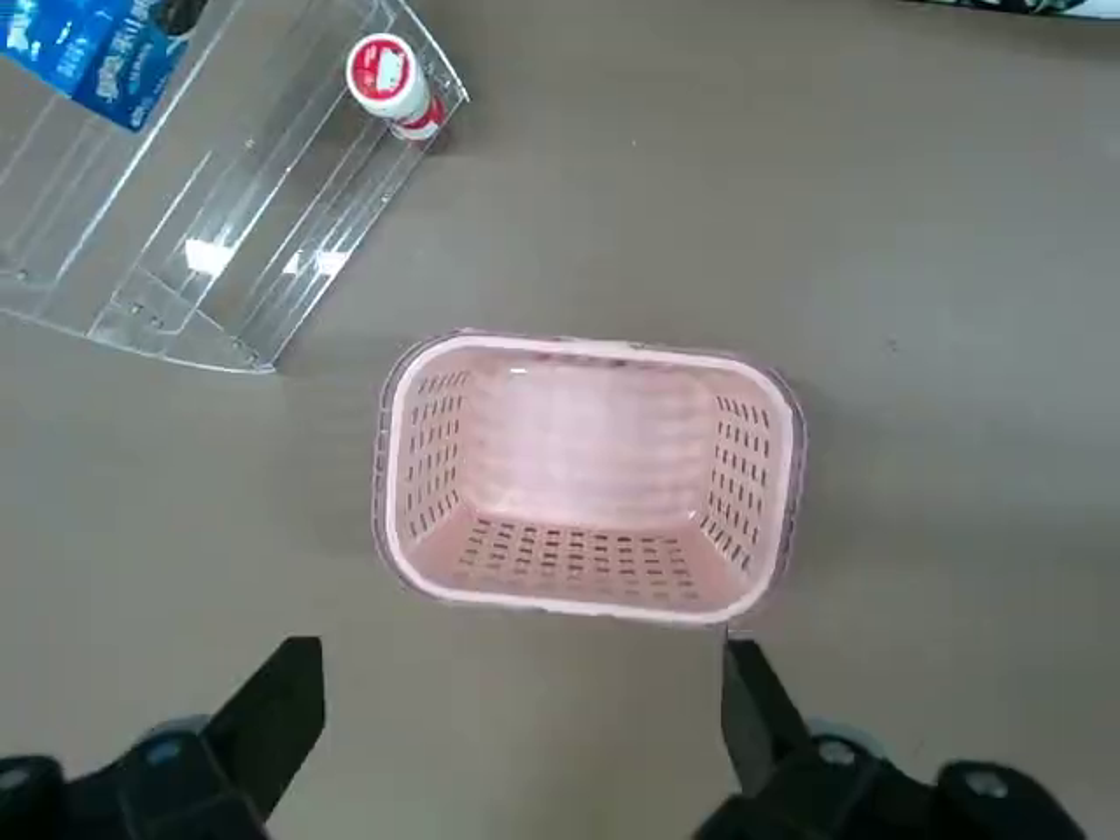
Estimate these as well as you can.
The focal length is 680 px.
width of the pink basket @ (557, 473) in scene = 0.199 m
